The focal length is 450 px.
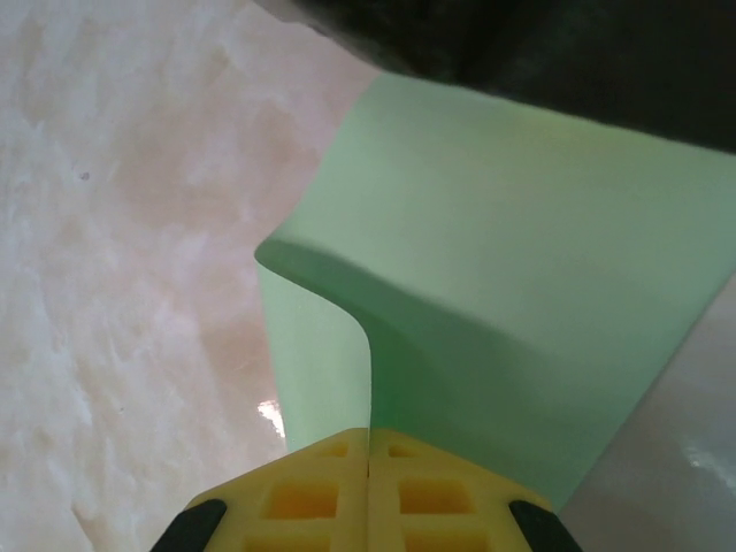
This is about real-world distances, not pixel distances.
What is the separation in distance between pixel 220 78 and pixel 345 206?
72 mm

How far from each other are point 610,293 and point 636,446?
0.102 ft

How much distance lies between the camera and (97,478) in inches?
5.83

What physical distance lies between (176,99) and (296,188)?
0.219 ft

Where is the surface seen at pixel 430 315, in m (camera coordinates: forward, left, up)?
(0.110, -0.015, -0.008)

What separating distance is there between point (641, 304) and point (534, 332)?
2.2 cm

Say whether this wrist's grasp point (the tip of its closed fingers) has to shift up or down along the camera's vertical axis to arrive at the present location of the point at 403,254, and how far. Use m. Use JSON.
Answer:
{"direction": "up", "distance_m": 0.042}

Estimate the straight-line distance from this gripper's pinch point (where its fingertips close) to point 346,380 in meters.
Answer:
0.025

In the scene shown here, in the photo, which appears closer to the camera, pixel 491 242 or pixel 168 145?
pixel 491 242

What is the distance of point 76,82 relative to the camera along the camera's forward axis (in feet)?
0.618

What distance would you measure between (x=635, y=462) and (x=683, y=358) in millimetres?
23

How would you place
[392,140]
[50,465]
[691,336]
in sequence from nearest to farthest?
1. [691,336]
2. [392,140]
3. [50,465]

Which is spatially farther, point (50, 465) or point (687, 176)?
point (50, 465)

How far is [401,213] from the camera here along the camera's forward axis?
118mm

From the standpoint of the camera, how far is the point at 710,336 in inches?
3.44

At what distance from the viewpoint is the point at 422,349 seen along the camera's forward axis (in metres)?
0.110

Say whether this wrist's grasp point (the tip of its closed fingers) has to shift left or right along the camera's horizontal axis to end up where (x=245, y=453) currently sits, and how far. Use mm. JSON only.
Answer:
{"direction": "left", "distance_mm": 35}

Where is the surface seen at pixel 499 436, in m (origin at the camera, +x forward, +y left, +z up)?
(0.100, -0.029, -0.034)

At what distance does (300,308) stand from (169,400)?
55 millimetres

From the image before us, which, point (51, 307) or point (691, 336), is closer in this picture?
point (691, 336)

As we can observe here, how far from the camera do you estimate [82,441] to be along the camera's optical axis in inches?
6.05

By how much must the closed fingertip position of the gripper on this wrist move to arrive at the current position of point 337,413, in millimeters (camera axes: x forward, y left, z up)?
(22, 8, 2)

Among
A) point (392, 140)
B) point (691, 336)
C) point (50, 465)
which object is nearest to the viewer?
point (691, 336)

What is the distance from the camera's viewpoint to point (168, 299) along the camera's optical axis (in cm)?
14.7

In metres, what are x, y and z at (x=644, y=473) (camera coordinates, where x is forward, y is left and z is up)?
(0.088, -0.054, -0.038)

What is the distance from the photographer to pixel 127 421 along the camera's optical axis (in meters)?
0.147

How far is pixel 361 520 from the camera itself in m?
0.059
